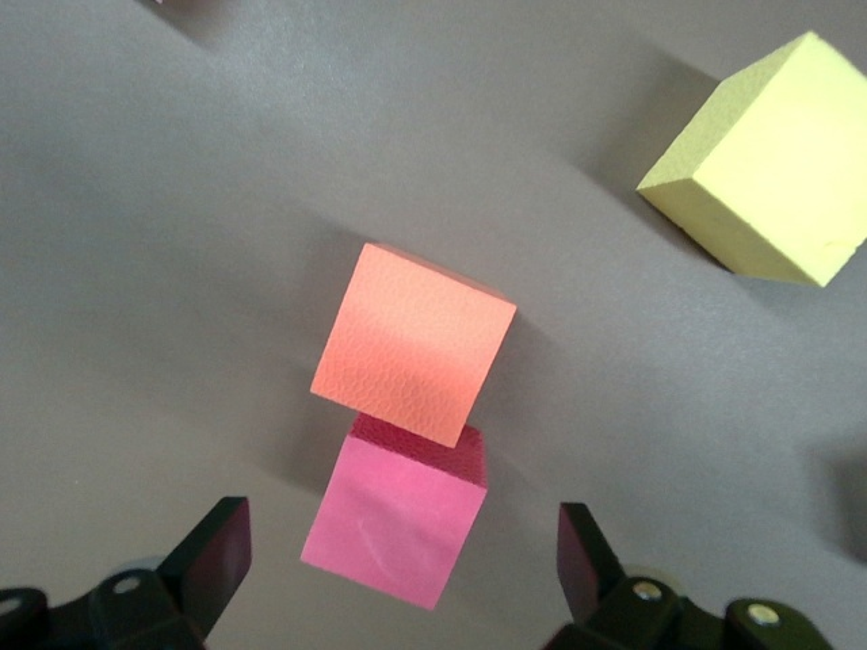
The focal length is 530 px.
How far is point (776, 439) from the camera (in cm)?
25.9
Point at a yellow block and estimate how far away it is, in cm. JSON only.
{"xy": [763, 176], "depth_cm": 18.2}
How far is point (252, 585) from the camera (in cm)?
28.1
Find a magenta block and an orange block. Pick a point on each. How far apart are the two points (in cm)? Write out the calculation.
Magenta block: at (404, 494), depth ≈ 20.7 cm
Orange block: at (420, 331), depth ≈ 19.3 cm
Gap across the image ≈ 6.5 cm
Depth gap = 20.7 - 19.3 = 1.4 cm
Total distance = √(gap across the image² + depth gap²) = √(6.5² + 1.4²) = 6.6 cm
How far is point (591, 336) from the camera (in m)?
0.253
